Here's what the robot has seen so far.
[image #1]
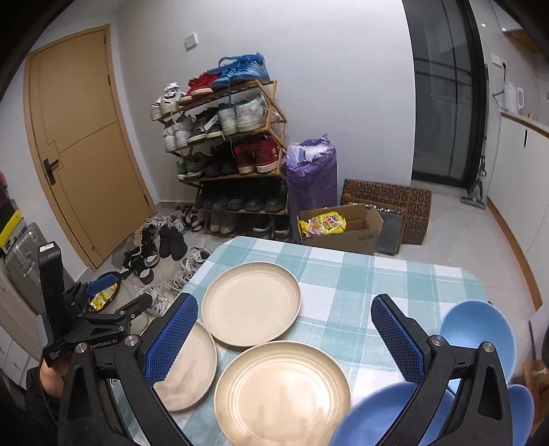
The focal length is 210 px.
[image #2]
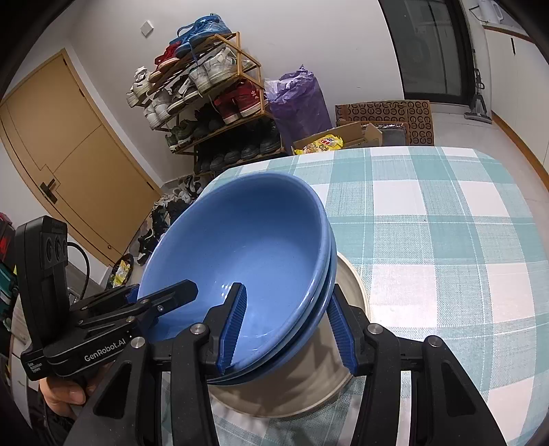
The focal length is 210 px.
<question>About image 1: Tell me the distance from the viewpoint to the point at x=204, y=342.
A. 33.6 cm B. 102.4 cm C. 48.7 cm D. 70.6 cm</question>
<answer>A. 33.6 cm</answer>
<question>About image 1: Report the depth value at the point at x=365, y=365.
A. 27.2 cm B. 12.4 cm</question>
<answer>A. 27.2 cm</answer>
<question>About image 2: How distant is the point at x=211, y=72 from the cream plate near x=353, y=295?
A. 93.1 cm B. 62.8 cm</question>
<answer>A. 93.1 cm</answer>
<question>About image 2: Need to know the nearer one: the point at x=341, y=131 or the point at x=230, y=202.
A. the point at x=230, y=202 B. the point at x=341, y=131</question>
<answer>A. the point at x=230, y=202</answer>
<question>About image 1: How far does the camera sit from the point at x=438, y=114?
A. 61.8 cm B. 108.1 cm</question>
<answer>B. 108.1 cm</answer>
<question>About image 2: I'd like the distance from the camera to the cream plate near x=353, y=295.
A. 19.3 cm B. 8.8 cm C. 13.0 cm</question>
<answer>A. 19.3 cm</answer>
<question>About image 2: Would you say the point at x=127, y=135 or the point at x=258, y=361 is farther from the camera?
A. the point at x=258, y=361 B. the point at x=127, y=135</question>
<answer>B. the point at x=127, y=135</answer>
